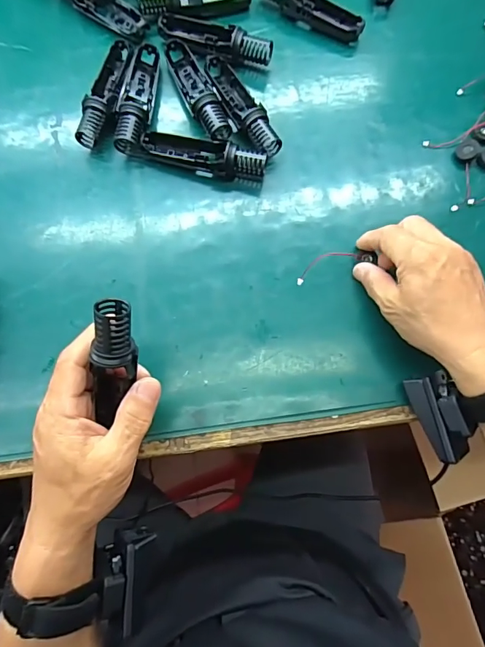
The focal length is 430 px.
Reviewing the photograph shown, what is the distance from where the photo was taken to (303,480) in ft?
1.933

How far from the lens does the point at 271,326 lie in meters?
0.384

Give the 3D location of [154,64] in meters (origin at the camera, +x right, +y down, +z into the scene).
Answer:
(-0.092, -0.272, 0.447)

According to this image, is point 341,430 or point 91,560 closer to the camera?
point 91,560

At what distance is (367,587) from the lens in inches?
17.80

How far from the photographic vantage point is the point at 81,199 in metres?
0.411

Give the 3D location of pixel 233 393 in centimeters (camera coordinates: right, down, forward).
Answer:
(-0.8, 6.1, 36.8)

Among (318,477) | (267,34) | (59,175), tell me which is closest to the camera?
(59,175)

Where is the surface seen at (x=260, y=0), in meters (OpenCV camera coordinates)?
(0.020, -0.359, 0.473)

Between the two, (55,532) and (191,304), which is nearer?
(55,532)

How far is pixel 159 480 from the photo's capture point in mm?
1028

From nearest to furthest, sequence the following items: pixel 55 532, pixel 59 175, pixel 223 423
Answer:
pixel 55 532 → pixel 223 423 → pixel 59 175

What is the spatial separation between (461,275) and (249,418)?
20.0cm

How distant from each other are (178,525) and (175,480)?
53.6 cm

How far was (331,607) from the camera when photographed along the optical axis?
0.364 m

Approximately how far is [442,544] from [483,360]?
62.5cm

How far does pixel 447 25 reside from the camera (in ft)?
1.570

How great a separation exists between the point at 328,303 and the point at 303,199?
0.353ft

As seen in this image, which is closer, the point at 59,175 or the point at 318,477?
the point at 59,175

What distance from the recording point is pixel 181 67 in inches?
17.71

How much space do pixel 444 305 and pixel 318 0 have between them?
37.3 cm

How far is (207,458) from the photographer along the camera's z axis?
1.058m

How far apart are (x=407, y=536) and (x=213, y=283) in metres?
0.683
